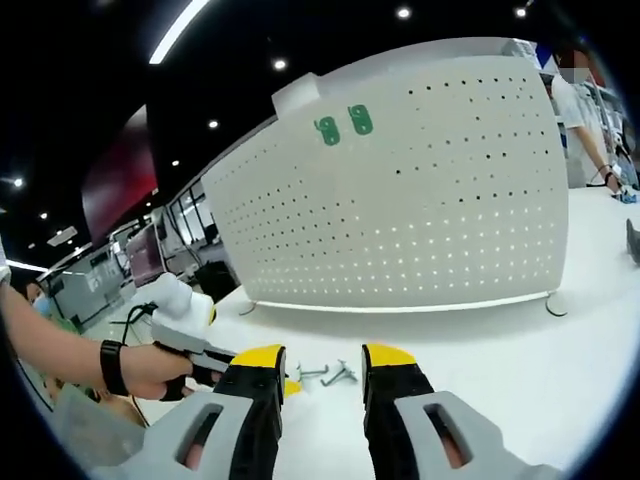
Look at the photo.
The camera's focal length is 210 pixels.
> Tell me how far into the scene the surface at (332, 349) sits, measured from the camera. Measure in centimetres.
The depth is 31.4 cm.
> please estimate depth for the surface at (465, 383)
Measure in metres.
Its depth is about 0.166 m.
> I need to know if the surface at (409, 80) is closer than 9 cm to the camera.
nope
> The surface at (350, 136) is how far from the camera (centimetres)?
26.5 cm, roughly.
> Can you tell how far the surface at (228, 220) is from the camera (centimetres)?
Approximately 46.4 cm.
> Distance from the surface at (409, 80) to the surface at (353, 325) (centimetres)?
Roughly 39.4 cm.
